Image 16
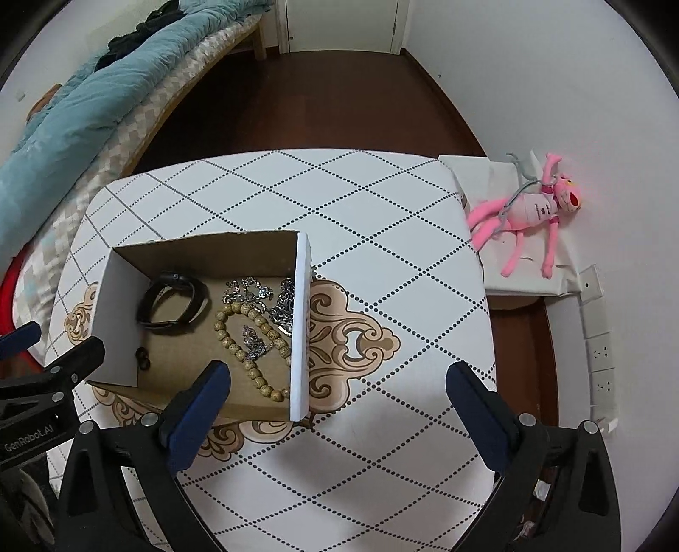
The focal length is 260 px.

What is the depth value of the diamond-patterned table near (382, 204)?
I'd say 10.4 in.
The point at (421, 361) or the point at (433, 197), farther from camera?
The point at (433, 197) is the more distant one.
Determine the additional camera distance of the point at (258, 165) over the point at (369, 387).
3.2 in more distance.
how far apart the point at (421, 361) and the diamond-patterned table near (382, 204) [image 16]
Close to 6.4 in.
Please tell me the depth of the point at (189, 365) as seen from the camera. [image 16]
I'd say 7.8 in.
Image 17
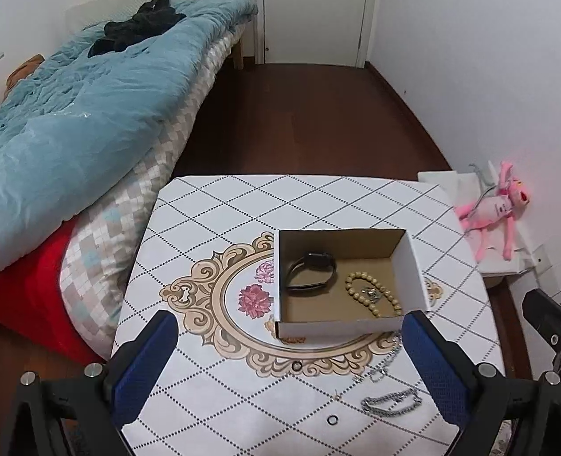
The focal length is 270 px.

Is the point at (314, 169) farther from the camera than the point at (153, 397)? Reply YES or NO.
YES
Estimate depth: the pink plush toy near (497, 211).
Around 26.7 in.
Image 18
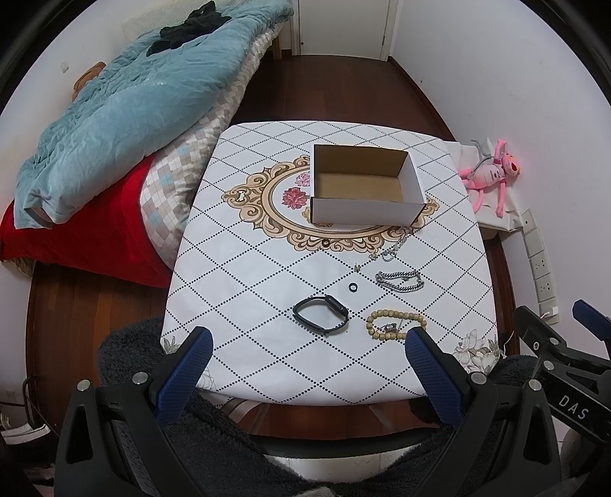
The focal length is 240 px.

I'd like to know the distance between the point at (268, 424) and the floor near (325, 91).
Approximately 71.2 in.
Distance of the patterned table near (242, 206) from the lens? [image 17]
It's about 17.7 in away.
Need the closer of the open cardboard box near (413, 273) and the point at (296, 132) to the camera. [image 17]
It looks like the open cardboard box near (413, 273) is nearer.
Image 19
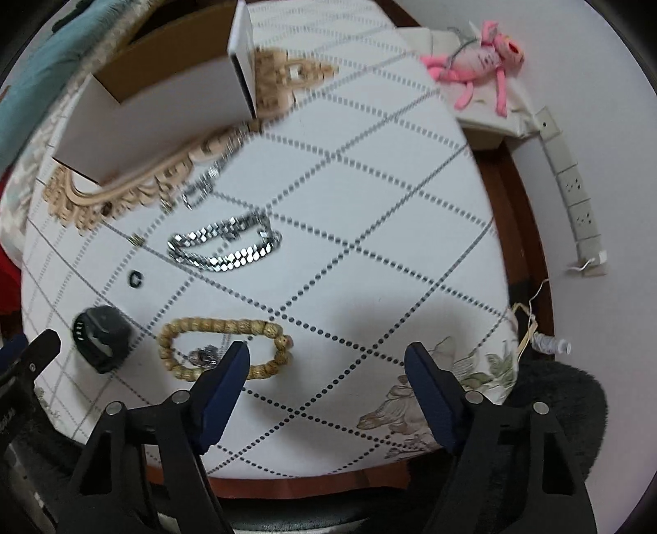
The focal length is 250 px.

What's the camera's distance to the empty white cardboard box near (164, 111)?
I'd say 4.8 in.
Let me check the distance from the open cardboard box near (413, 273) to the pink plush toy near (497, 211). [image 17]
I'd say 25.9 in.
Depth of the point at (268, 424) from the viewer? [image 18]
Estimated at 24.0 in.
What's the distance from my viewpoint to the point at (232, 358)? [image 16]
About 8.0 in from the camera.
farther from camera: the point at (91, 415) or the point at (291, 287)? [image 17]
The point at (291, 287) is deeper.
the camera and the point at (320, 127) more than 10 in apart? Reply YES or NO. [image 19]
NO
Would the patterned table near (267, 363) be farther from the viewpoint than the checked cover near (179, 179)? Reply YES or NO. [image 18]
NO
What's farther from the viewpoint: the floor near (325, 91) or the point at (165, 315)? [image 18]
My answer is the floor near (325, 91).
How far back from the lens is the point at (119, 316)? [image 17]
Maybe 14.2 in.
